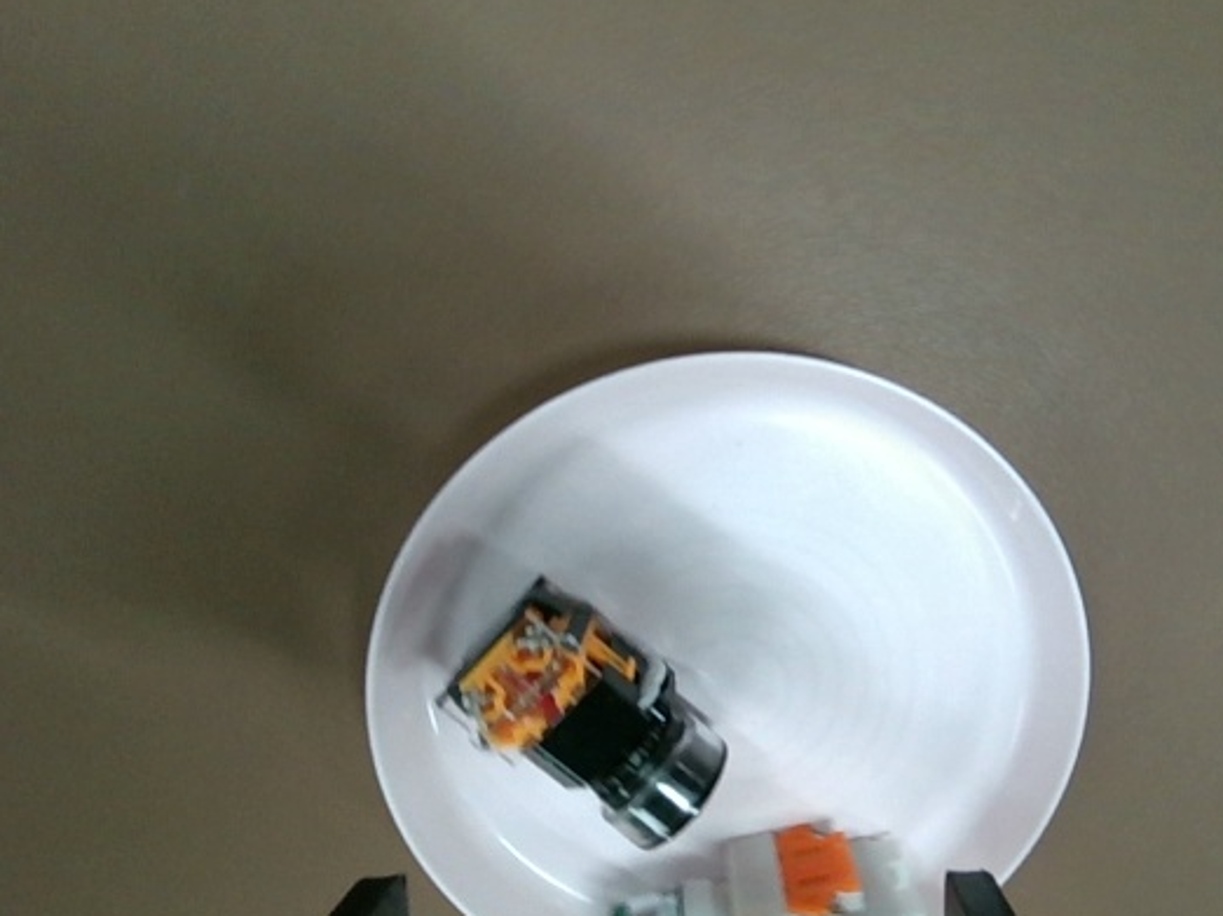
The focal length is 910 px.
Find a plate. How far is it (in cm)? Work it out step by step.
Pixel: (853, 589)
Endpoints: (380, 775), (1072, 576)
Size in pixels = sqrt((1072 - 380)**2 + (775 - 576)**2) = 720 px
Actual size ~ 18.4 cm
Depth = focal length * actual size / size in pixels = 910 * 18.4 / 720 = 23.3 cm
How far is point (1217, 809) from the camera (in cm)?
27.4
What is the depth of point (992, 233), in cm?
21.8
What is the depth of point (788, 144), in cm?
20.8
